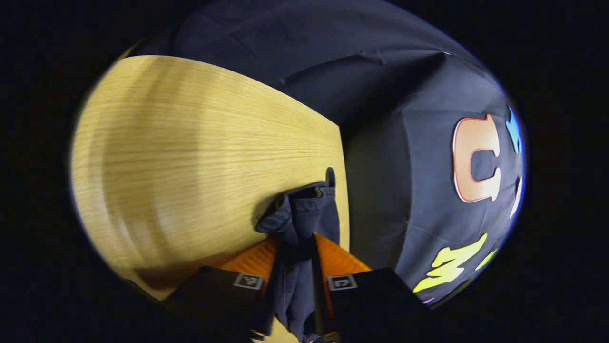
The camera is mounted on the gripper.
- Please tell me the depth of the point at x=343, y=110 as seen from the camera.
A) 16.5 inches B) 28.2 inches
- A
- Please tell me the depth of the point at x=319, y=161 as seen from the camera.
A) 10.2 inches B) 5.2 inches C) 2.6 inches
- A
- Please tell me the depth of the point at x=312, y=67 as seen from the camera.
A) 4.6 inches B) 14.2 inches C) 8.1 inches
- B
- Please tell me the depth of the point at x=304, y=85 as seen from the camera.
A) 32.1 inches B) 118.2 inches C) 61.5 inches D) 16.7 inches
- D
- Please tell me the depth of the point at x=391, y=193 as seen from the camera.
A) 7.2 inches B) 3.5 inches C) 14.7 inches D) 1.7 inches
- C
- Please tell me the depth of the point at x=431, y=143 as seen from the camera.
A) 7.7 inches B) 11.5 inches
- B
